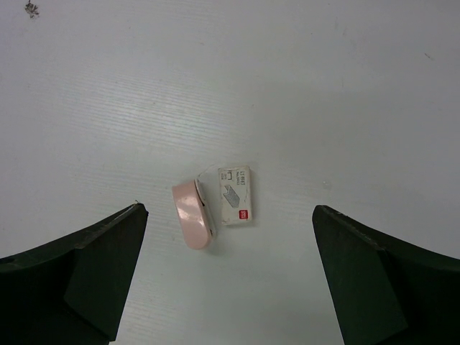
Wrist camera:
### To grab the pink stapler, do I steer left or right? Tell me briefly.
For the pink stapler, it's left.

### What advance is still needed to bring the fingertips level with the pink stapler in centimeters? Tell me briefly.
5.4 cm more.

### Which direction and how far sideways to align the fingertips with the white staple box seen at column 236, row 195 in centimeters? Reply in plain English.
0.8 cm right to line up with the white staple box.

### What advance is still needed to bring the fingertips level with the white staple box in centimeters? Tell me briefly.
7.7 cm from the fingertips.

